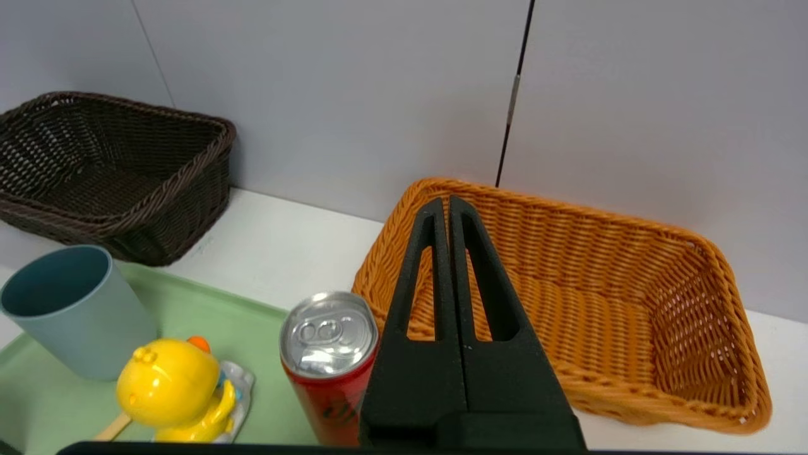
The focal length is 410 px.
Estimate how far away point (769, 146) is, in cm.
32.0
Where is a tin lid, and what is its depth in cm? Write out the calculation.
Pixel: (329, 333)
Endpoints: (328, 292), (328, 377)
Size in pixels = 377 - 292 = 85 px
Physical size ≈ 4.9 cm
Distance from the camera = focal length × physical size / size in pixels = 410 × 4.9 / 85 = 23.6 cm
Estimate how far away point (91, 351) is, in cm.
31.7
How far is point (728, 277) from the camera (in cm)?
33.4
